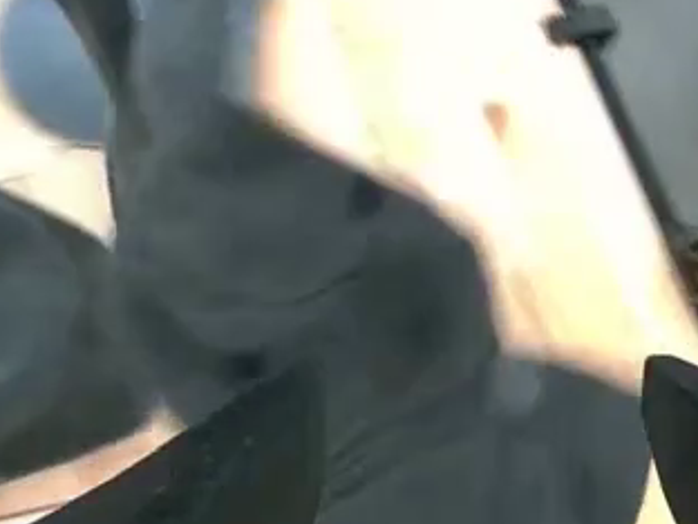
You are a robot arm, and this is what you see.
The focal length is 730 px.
Operator: What is the direct line distance between the surface at [104, 498] and the surface at [200, 119]?
Options: 4.6 centimetres | 10.0 centimetres | 22.0 centimetres
Robot: 10.0 centimetres
Operator: Say which is more distant from the camera: the surface at [455, 144] or the surface at [200, 473].
Options: the surface at [455, 144] | the surface at [200, 473]
Robot: the surface at [455, 144]
Operator: depth of the surface at [517, 251]
Options: 110.7 centimetres | 51.3 centimetres | 75.4 centimetres
Robot: 51.3 centimetres
Operator: What's the range from the camera to the surface at [632, 101]?
Options: 87.7 centimetres | 154.3 centimetres
Robot: 154.3 centimetres
Operator: What is the distance between the camera and the surface at [104, 498]?
Options: 3.6 centimetres | 6.8 centimetres
Robot: 6.8 centimetres
Operator: Give me the depth of the surface at [200, 119].
Options: 15.3 centimetres | 8.6 centimetres
Robot: 15.3 centimetres
